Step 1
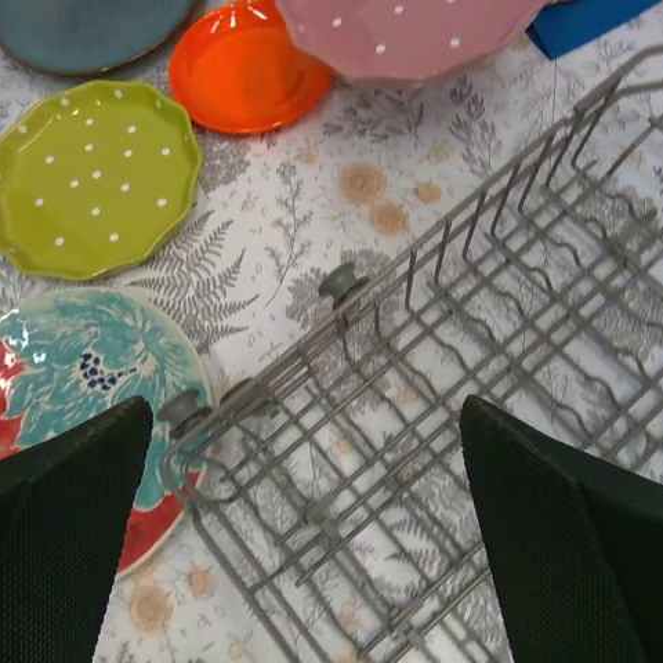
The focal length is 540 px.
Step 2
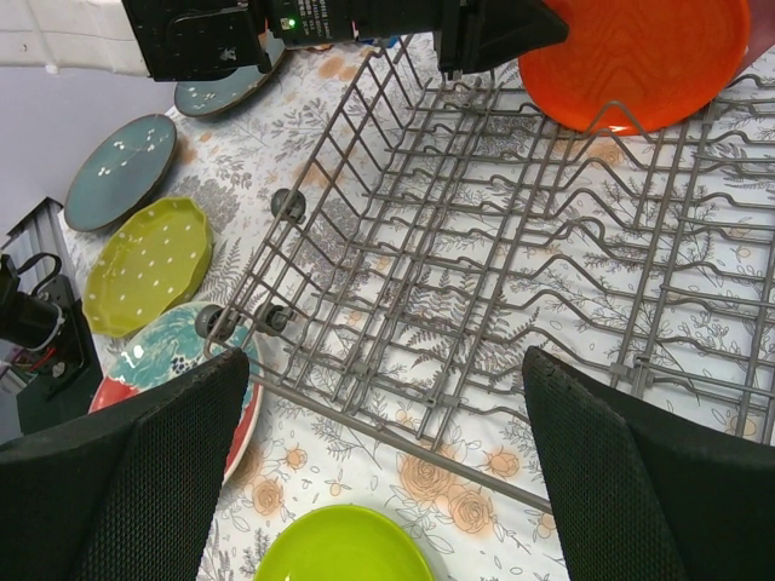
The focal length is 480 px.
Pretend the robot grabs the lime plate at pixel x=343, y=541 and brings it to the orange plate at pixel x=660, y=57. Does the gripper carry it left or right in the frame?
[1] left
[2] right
[2]
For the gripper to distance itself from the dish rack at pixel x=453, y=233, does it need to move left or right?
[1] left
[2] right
[1]
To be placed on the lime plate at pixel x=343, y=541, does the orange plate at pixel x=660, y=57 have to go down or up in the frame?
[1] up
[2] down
[2]
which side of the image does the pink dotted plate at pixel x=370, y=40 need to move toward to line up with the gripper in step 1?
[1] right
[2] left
[2]
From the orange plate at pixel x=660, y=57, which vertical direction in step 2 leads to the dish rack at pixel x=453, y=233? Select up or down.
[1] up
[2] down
[2]
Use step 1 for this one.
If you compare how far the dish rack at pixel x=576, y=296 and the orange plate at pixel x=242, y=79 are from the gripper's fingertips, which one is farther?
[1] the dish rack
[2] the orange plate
[2]
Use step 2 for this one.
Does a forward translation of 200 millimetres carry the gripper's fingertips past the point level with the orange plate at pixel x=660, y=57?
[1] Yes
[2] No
[2]
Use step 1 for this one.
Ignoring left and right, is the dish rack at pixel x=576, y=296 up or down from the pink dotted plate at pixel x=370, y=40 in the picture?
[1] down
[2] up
[1]
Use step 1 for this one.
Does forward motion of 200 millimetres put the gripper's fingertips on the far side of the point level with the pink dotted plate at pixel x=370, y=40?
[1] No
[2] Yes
[1]
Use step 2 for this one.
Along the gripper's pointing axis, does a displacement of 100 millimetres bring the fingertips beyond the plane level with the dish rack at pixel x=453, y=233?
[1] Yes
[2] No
[2]
